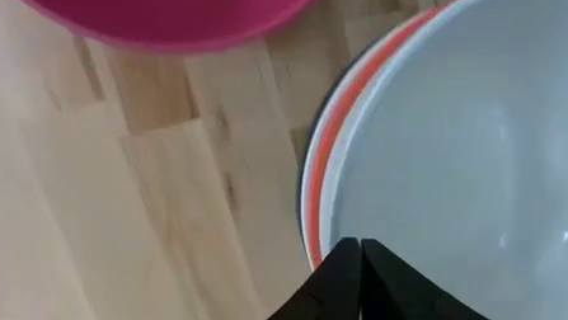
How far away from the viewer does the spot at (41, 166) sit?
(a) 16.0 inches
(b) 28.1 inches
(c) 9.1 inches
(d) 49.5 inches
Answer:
(c) 9.1 inches
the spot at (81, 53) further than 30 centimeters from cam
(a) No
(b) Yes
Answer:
(a) No
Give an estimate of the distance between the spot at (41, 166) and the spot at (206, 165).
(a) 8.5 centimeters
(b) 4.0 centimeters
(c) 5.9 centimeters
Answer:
(a) 8.5 centimeters
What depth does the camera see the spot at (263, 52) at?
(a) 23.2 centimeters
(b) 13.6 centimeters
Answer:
(a) 23.2 centimeters
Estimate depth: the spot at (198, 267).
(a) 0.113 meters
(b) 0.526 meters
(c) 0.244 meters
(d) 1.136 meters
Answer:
(c) 0.244 meters
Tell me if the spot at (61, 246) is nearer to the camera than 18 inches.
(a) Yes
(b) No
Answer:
(a) Yes
